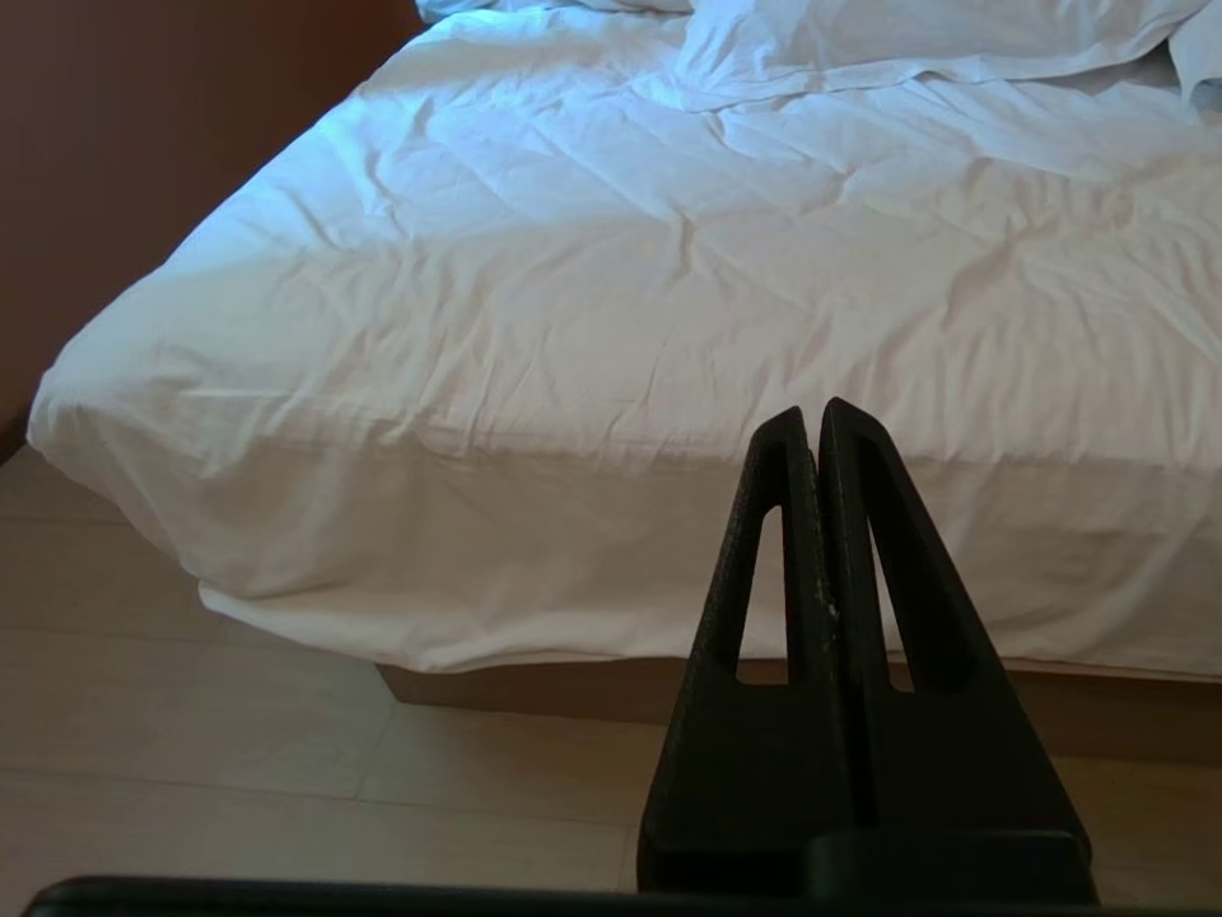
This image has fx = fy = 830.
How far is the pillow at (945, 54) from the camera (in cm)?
108.4
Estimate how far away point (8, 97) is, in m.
1.48
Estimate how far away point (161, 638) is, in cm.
127.1
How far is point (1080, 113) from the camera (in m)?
1.00
